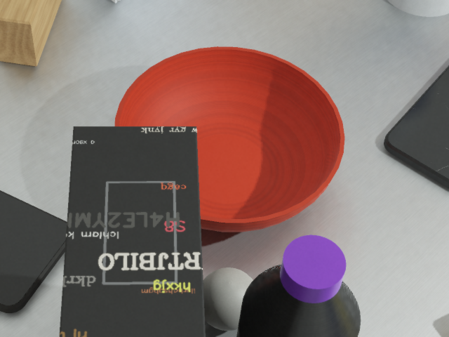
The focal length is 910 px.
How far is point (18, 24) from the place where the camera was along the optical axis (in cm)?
68.4

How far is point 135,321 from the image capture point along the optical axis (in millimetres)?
392

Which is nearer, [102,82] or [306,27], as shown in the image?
[102,82]

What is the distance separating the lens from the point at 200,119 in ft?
2.250

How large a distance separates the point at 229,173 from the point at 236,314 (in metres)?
0.133

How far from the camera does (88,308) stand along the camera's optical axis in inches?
15.52

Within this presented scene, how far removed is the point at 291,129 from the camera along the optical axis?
0.676 metres

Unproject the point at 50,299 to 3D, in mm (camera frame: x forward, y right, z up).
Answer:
(592, -114, -85)

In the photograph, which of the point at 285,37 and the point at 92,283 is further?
the point at 285,37

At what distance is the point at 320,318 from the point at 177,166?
101mm

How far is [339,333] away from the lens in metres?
0.447

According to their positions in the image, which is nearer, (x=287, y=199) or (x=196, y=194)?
(x=196, y=194)

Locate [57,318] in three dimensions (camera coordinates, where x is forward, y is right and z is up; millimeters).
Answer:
(584, -108, -96)

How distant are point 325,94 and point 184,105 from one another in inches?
4.22

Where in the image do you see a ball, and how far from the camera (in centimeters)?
(224, 297), 55.8 centimeters

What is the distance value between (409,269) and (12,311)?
0.267 metres

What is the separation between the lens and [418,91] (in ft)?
2.388

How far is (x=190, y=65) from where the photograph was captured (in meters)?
0.677
